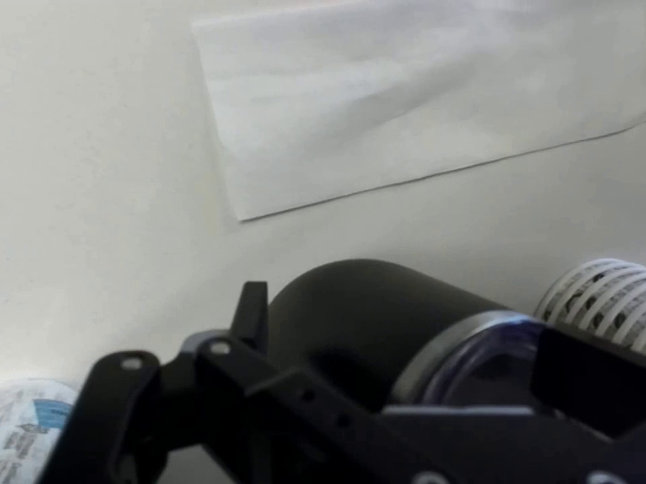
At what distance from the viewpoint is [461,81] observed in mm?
228

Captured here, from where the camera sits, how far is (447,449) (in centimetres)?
8.7

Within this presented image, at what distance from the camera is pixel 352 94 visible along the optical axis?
216mm

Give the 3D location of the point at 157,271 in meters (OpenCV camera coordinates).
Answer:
(-0.071, 0.013, 0.208)

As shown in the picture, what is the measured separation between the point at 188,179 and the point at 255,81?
49 millimetres

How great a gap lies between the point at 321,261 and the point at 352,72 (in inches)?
3.34

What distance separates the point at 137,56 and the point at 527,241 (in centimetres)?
20.6

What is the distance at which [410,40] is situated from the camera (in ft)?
0.714

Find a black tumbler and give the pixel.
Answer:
[362, 303]

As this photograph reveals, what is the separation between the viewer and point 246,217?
0.703 ft

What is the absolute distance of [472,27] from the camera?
0.224 metres

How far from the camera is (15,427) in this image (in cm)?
16.4

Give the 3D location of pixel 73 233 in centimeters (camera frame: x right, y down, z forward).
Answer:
(-10.1, -0.3, 19.5)

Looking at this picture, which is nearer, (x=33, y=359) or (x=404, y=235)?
(x=33, y=359)

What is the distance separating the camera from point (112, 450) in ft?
0.269

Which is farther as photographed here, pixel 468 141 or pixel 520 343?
pixel 468 141

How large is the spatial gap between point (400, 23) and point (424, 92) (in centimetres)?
3.1

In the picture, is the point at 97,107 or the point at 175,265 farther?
the point at 175,265
